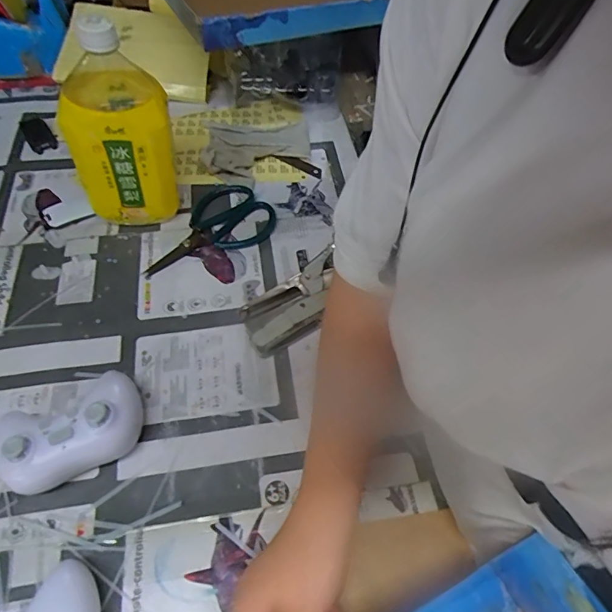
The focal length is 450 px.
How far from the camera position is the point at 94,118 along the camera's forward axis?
0.39 m

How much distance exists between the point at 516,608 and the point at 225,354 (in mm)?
302

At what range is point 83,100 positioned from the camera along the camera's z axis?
46.0cm

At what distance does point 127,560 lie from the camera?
0.34m

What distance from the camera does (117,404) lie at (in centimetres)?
36.7

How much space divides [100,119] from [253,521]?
0.36 meters

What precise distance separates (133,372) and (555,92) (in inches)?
15.31

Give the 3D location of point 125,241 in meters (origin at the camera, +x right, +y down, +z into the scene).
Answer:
(-0.203, -0.073, 0.504)

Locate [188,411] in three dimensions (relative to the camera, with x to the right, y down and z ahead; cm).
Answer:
(-10.5, 9.4, 39.9)

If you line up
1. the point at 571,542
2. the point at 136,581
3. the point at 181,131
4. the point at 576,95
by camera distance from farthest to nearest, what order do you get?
the point at 181,131
the point at 136,581
the point at 571,542
the point at 576,95

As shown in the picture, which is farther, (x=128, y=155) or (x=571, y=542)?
(x=128, y=155)

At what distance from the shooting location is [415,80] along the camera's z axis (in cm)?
21.7

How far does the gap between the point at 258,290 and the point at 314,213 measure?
4.93 inches

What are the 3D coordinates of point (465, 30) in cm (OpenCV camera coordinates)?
(6.4, -11.1, 18.0)

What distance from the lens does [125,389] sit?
389 millimetres

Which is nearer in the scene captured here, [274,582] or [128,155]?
[274,582]

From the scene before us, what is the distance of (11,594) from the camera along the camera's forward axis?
0.32 m

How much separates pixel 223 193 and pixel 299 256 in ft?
0.43

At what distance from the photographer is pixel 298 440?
384 mm

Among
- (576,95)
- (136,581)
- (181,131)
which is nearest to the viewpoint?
(576,95)

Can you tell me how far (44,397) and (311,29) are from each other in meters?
0.50

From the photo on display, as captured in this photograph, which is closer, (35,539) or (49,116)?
(35,539)

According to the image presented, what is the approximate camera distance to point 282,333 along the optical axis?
1.362 ft
